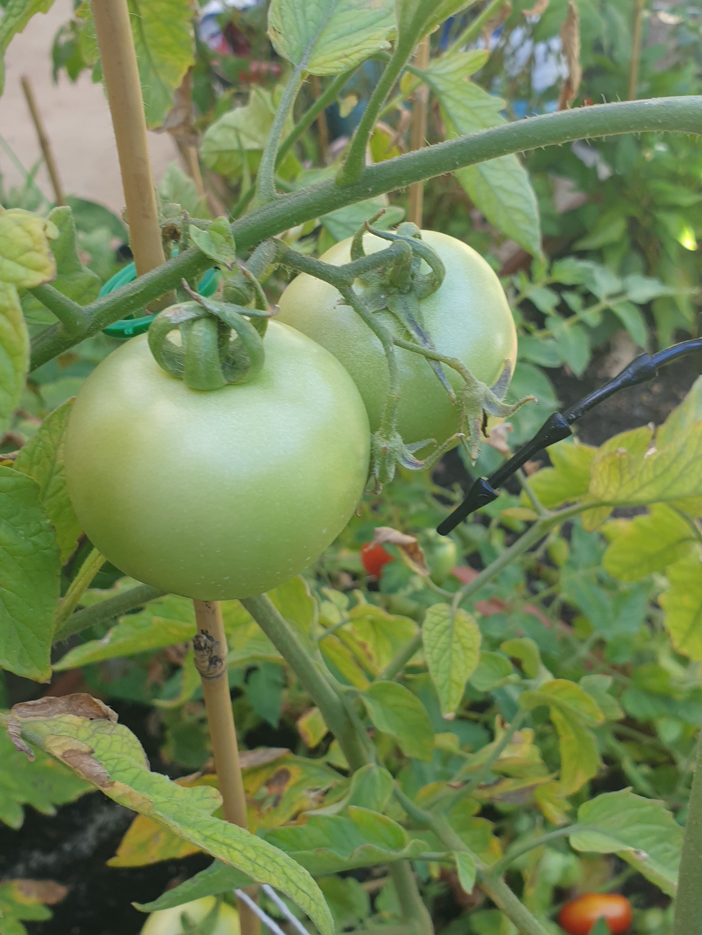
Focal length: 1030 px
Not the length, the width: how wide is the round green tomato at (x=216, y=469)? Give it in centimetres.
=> 7 centimetres
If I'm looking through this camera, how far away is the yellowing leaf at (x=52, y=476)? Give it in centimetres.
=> 27 centimetres
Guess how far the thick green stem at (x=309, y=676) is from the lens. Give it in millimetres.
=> 335 millimetres
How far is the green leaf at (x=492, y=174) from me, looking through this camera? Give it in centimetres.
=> 31 centimetres
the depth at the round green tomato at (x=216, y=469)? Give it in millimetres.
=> 222 millimetres
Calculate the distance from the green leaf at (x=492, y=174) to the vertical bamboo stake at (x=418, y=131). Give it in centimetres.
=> 14 centimetres
